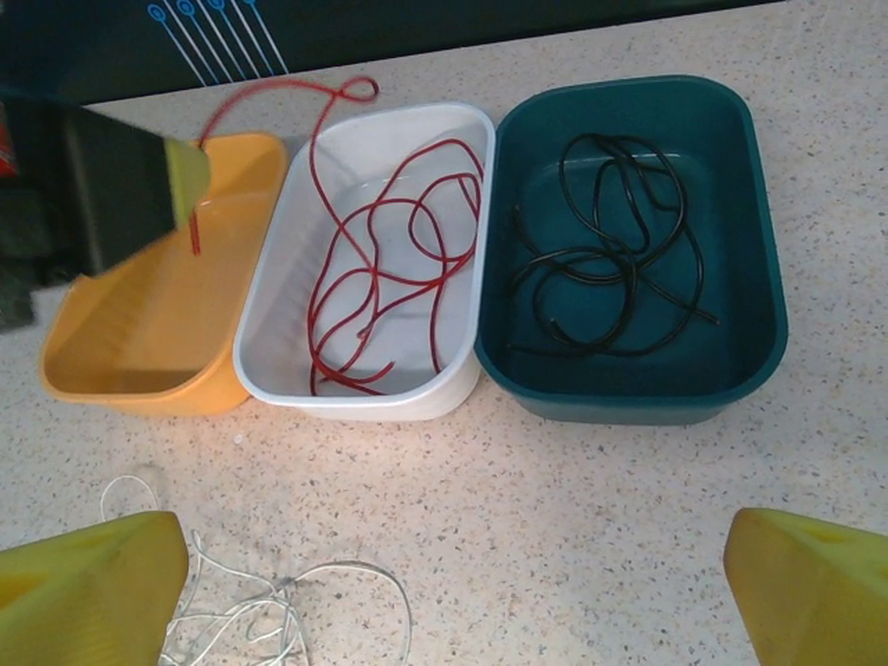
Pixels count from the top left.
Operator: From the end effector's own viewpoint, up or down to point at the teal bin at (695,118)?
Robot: up
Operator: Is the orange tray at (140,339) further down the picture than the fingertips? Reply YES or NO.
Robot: NO
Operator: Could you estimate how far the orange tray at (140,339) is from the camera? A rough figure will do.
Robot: 457 mm
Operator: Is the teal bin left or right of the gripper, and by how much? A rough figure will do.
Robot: 172 mm to the right
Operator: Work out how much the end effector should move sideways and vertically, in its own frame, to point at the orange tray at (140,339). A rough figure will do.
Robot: 261 mm to the left and 130 mm down
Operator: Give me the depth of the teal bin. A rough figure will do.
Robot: 378 mm
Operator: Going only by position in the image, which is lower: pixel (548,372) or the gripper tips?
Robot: the gripper tips
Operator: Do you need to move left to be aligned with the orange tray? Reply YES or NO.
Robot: YES
